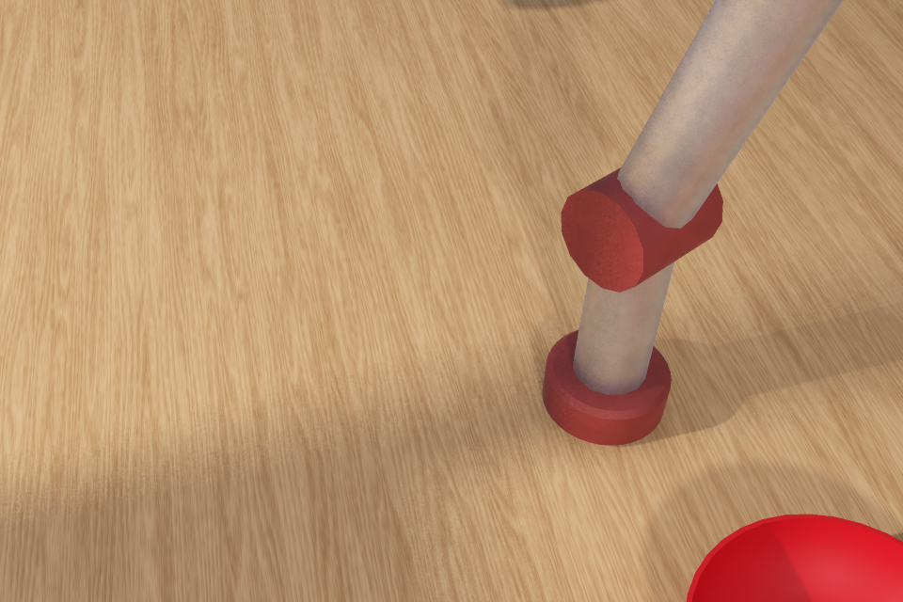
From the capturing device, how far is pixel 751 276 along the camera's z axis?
85.1cm

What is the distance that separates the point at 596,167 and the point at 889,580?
447 millimetres

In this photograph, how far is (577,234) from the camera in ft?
2.068

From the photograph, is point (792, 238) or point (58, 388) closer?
point (58, 388)

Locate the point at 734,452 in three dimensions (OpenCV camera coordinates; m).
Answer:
(0.191, 0.103, 0.721)

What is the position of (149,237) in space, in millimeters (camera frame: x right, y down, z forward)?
(-242, -51, 854)

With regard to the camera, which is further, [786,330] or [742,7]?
[786,330]

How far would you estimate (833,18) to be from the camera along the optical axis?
115.8cm

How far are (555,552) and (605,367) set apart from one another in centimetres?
12.2

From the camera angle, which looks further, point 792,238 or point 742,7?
point 792,238

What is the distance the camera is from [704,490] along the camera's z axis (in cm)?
69.8

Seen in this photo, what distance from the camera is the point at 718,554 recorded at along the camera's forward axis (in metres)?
0.607

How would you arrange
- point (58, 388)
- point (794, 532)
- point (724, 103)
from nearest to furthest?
point (724, 103), point (794, 532), point (58, 388)

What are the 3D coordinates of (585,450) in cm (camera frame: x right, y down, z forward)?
(9.0, 10.0, 71.7)

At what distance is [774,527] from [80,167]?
63.5 centimetres

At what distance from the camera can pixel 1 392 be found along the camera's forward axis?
0.732m

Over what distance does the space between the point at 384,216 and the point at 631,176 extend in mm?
334

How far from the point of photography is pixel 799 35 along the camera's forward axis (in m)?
0.482

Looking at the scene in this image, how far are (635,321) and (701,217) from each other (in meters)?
0.080

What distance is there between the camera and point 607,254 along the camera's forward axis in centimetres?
61.7

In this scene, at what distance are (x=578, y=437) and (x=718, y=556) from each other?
5.49 inches

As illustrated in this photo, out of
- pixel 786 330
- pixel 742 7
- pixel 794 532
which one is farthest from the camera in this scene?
pixel 786 330

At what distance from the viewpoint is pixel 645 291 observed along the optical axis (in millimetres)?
642
